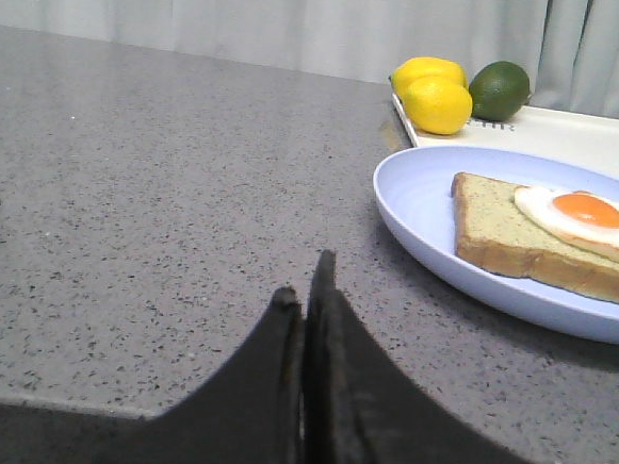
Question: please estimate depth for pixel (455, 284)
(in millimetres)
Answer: 268 mm

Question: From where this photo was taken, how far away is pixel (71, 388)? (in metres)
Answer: 0.194 m

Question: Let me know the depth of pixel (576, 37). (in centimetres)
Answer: 71.8 cm

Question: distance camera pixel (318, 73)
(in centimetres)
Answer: 75.8 cm

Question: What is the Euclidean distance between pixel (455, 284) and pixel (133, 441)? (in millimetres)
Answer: 227 mm

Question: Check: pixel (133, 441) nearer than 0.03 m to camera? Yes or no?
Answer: no

